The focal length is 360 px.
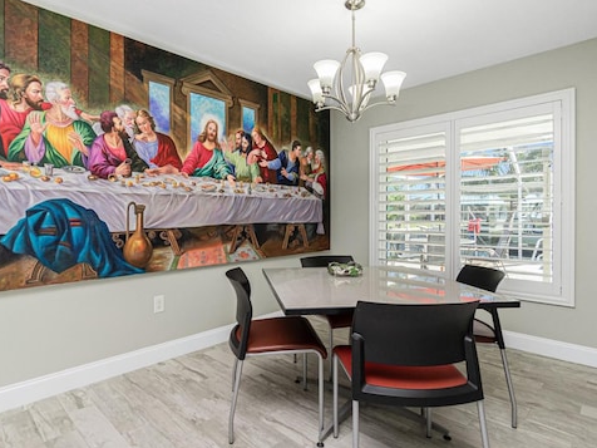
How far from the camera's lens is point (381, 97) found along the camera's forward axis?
411 cm

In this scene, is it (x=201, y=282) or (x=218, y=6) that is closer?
(x=218, y=6)

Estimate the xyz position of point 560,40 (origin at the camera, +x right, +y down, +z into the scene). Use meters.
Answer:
(2.04, -1.45, 2.98)

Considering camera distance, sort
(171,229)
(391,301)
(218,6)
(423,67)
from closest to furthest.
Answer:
(391,301) → (218,6) → (171,229) → (423,67)

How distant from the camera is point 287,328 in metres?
2.20

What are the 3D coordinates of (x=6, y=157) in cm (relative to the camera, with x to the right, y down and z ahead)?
(-176, -40, 197)

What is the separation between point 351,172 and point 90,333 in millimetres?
3176

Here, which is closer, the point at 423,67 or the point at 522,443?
the point at 522,443

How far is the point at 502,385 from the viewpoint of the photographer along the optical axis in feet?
8.56

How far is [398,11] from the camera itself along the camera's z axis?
2.43 meters

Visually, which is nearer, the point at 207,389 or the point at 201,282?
the point at 207,389

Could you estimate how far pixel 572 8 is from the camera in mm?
2517

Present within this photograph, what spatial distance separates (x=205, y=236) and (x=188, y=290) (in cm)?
49

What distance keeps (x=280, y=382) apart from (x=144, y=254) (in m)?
1.39

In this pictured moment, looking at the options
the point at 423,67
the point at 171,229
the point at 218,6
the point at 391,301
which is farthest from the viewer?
the point at 423,67

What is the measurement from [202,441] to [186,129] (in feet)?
7.38

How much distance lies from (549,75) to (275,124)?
2423 mm

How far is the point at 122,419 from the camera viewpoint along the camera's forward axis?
1989 mm

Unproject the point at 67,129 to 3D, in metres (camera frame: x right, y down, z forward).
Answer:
(-1.55, -0.63, 2.22)

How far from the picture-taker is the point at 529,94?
10.6ft

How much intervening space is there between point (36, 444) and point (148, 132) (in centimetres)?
208

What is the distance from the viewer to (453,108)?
11.9 ft

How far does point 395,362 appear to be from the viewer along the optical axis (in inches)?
58.5
